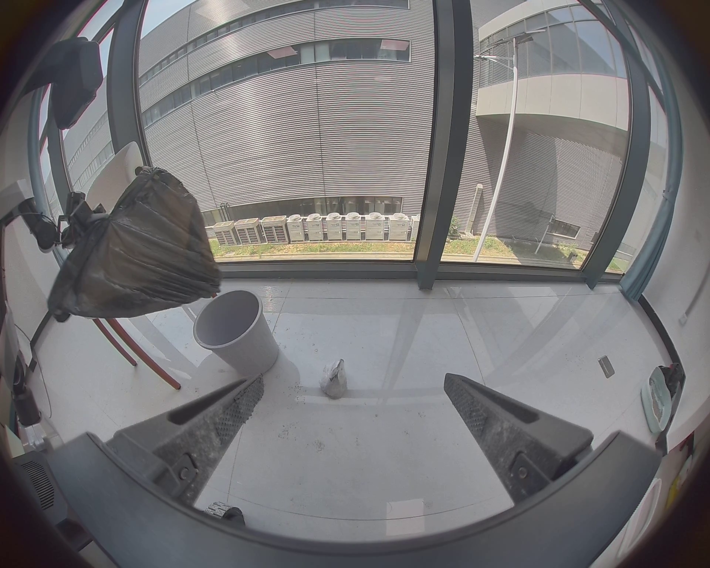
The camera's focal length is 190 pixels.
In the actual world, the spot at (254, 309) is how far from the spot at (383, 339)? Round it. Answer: The distance of the spot at (254, 309) from the spot at (383, 339) is about 47 centimetres.
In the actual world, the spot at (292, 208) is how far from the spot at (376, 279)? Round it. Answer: The distance of the spot at (292, 208) from the spot at (376, 279) is about 53 centimetres.
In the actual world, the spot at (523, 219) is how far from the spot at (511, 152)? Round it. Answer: The distance of the spot at (523, 219) from the spot at (511, 152) is about 36 centimetres.
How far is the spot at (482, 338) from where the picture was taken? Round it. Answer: Looking through the camera, the spot at (482, 338) is about 67 centimetres away.
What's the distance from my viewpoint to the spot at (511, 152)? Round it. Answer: Measured from the camera, the spot at (511, 152) is 58 centimetres away.
